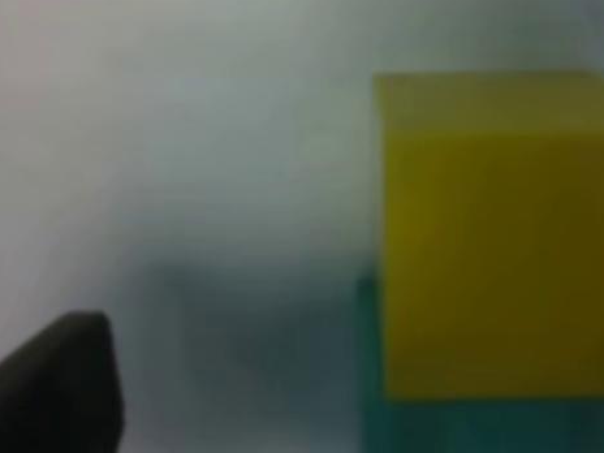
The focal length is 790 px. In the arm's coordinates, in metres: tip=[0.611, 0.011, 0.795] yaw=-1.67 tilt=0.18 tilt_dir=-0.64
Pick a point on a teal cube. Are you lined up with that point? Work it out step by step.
Teal cube: at (503, 423)
Where the gripper would land: (391, 339)
Offset right in the picture ≈ 0.015 m
Offset up in the picture ≈ -0.010 m
Picture right, in the arm's axes = (cos(yaw), sin(yaw)) = (cos(-1.67), sin(-1.67)) = (-0.099, -0.995)
Picture up, in the arm's axes = (-sin(yaw), cos(yaw)) = (0.995, -0.099)
Move = offset right × picture right + offset up × picture up = 0.015 × (-0.099, -0.995) + (-0.010) × (0.995, -0.099) = (-0.011, -0.014) m
Target = tip + move = (0.611, 0.011) + (-0.011, -0.014) = (0.600, -0.003) m
Length of the move = √((-0.011)² + (-0.014)²) = 0.018 m
Lined up (within 0.02 m)? 0.018 < 0.02, so yes
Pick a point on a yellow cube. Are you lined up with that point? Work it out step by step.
Yellow cube: at (522, 232)
Where the gripper would land: (391, 339)
Offset right in the picture ≈ 0.015 m
Offset up in the picture ≈ 0.022 m
Picture right, in the arm's axes = (cos(yaw), sin(yaw)) = (cos(-1.67), sin(-1.67)) = (-0.099, -0.995)
Picture up, in the arm's axes = (-sin(yaw), cos(yaw)) = (0.995, -0.099)
Move = offset right × picture right + offset up × picture up = 0.015 × (-0.099, -0.995) + 0.022 × (0.995, -0.099) = (0.020, -0.017) m
Target = tip + move = (0.611, 0.011) + (0.020, -0.017) = (0.631, -0.006) m
Length of the move = √(0.020² + (-0.017)²) = 0.026 m
Lined up (within 0.02 m)? 0.026 ≥ 0.02, so no
